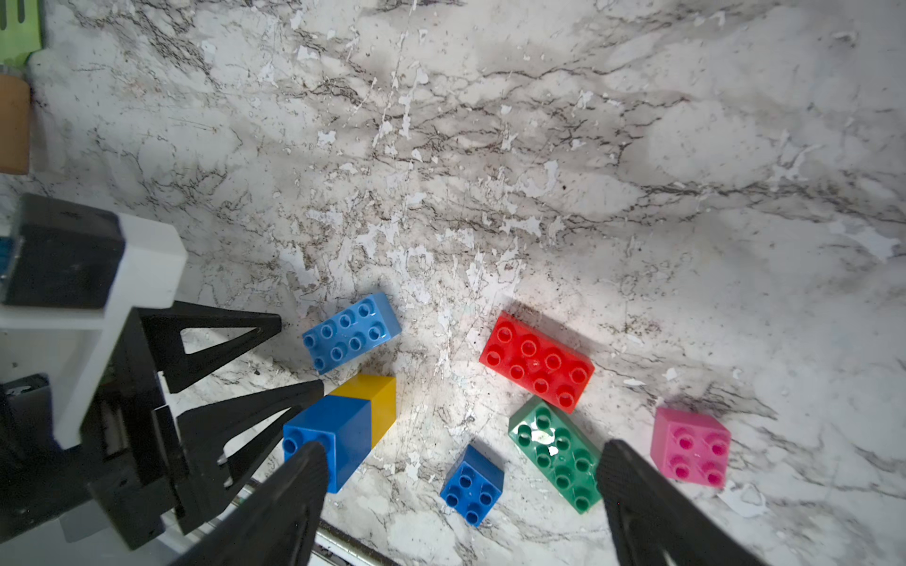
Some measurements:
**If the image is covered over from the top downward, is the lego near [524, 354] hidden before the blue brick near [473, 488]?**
Yes.

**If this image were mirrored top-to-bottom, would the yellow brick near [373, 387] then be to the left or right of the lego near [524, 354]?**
Left.

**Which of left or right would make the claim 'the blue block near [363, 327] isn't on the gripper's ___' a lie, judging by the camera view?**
Left.

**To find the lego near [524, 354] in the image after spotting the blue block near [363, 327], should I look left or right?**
Right.

